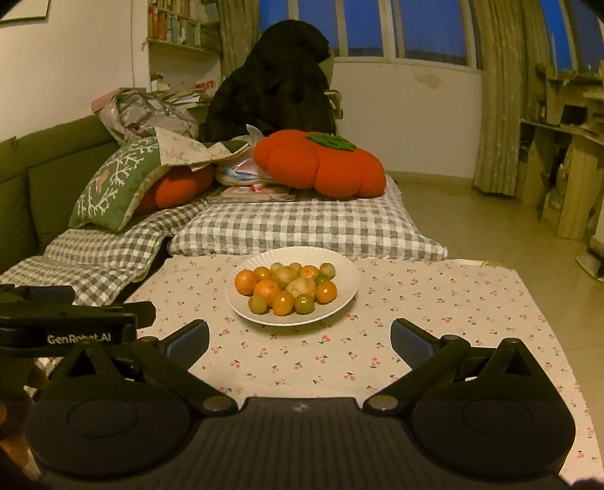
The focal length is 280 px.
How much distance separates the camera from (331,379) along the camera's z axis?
12.66 inches

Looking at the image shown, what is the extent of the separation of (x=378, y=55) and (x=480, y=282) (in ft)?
7.371

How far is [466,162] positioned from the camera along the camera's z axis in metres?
2.078

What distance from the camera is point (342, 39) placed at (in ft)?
6.068

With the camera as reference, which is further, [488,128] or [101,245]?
[488,128]

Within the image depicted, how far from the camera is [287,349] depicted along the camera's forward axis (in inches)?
14.59

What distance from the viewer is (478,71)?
163.3cm

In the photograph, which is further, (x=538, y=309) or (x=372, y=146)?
(x=372, y=146)

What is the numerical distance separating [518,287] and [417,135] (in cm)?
208.2

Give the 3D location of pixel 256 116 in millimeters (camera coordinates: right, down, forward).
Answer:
(-210, -672, 1224)

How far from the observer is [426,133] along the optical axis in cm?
206.8

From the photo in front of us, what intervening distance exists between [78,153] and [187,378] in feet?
3.845

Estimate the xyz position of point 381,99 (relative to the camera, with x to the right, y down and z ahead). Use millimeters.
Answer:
(682, -1312, 2023)

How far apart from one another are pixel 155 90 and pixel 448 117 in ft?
7.285

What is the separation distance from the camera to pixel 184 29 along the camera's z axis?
1.390m

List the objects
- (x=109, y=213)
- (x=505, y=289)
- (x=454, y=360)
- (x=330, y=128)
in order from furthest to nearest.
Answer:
(x=330, y=128) > (x=109, y=213) > (x=505, y=289) > (x=454, y=360)

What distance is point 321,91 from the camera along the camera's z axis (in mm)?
1171

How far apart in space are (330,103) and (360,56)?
1.260 meters

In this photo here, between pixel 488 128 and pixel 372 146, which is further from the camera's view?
pixel 372 146

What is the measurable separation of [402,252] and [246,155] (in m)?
0.552

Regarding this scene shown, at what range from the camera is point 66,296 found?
0.180 meters

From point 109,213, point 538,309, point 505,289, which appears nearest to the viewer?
point 538,309

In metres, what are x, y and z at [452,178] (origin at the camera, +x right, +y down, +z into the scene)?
(1.365, -0.697, 2.178)
